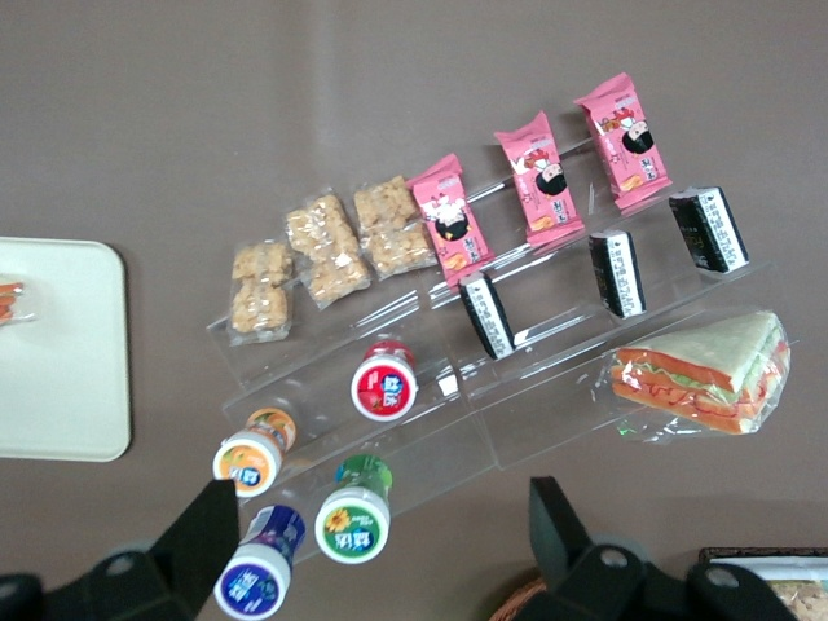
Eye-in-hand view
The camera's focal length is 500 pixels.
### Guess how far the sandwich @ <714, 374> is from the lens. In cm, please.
Depth: 33.8 cm.

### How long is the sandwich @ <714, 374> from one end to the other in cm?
It measures roughly 11.8 cm.

